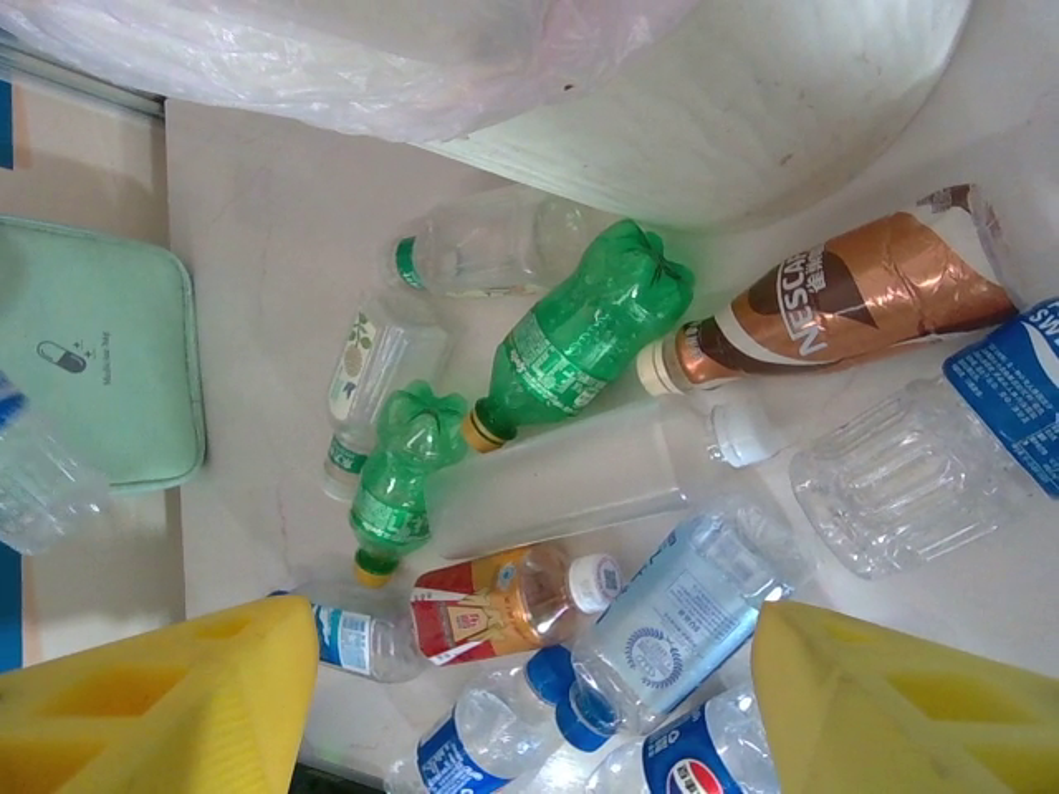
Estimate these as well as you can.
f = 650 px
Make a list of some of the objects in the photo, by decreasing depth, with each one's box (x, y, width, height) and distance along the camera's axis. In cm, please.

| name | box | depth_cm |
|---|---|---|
| mint green case | [0, 215, 205, 276] | 61.5 |
| green plastic bottle | [349, 380, 118, 207] | 40.8 |
| clear bottle blue cap | [525, 645, 49, 61] | 37.2 |
| clear bottle white cap | [568, 554, 56, 60] | 34.5 |
| clear bottle blue cap | [556, 686, 61, 67] | 34.4 |
| clear bottle white cap | [635, 336, 47, 61] | 33.8 |
| green plastic bottle | [463, 220, 230, 232] | 32.6 |
| clear bottle blue label | [592, 521, 166, 194] | 29.9 |
| clear bottle white cap | [712, 399, 74, 69] | 29.8 |
| clear bottle blue label | [642, 706, 99, 88] | 29.8 |
| brown Nescafe bottle | [637, 185, 379, 209] | 23.7 |
| clear bottle blue label | [943, 299, 116, 199] | 22.3 |
| clear plastic bag | [0, 0, 698, 142] | 14.1 |

